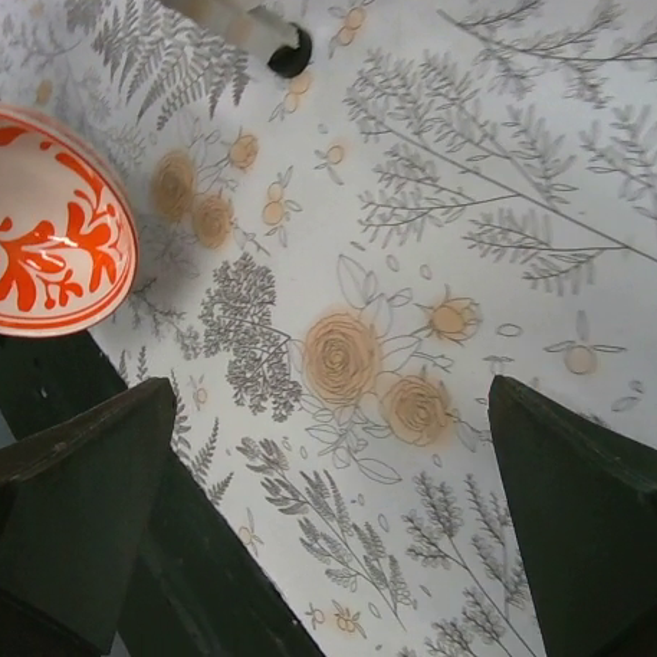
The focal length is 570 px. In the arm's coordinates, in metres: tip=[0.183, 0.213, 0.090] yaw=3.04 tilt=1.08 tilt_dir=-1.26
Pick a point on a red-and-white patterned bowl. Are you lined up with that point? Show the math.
Red-and-white patterned bowl: pixel (5, 222)
Spot straight below the gripper: (455, 382)
Offset right in the picture ≈ -0.194 m
Offset up in the picture ≈ 0.073 m
Picture right, in the arm's axes = (cos(yaw), sin(yaw)) = (cos(3.04), sin(3.04)) = (-0.995, 0.101)
Picture up, in the arm's axes = (-sin(yaw), cos(yaw)) = (-0.101, -0.995)
Move = offset right * picture right + offset up * picture up = -0.194 * (-0.995, 0.101) + 0.073 * (-0.101, -0.995) = (0.186, -0.092) m
Target = tip + move = (0.183, 0.213) + (0.186, -0.092) = (0.369, 0.121) m
Distance to move = sqrt(0.186^2 + (-0.092)^2) = 0.208 m
Lined up (within 0.02 m)? 0.208 >= 0.02, so no
